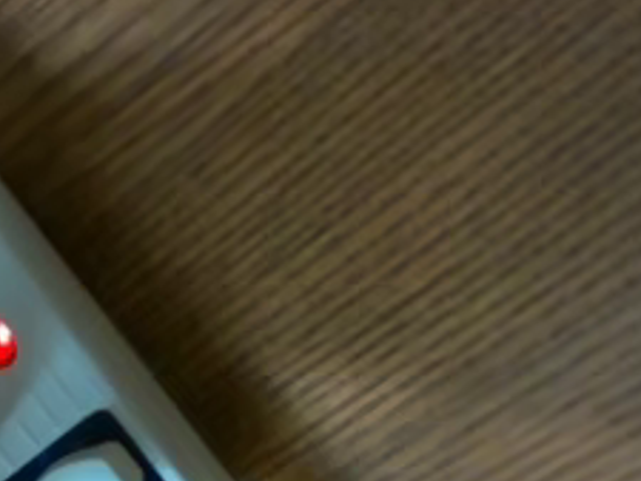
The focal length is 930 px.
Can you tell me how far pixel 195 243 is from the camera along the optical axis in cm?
13.2

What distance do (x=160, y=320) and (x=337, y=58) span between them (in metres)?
0.043

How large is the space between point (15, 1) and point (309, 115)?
0.043 m

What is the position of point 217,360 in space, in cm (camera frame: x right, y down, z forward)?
(-1.5, 1.7, 13.4)

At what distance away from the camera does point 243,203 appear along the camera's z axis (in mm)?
131

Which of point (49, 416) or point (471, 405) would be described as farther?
point (471, 405)

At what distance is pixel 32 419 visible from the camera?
113 mm

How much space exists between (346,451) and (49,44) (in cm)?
7.2

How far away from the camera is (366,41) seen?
12.8 centimetres

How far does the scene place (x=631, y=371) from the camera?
0.445 ft

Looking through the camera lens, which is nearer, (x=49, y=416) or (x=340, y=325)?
(x=49, y=416)

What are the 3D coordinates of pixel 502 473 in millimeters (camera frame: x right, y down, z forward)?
(25, 33, 137)

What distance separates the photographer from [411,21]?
12.8cm

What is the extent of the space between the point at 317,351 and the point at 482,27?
0.047 m

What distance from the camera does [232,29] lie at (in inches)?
5.02

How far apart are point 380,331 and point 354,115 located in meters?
0.030

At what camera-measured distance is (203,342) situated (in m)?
0.134

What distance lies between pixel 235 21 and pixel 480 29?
3.1cm

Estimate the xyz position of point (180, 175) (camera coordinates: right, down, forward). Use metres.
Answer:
(-0.020, -0.009, 0.130)

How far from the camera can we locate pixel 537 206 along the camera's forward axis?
0.132 metres
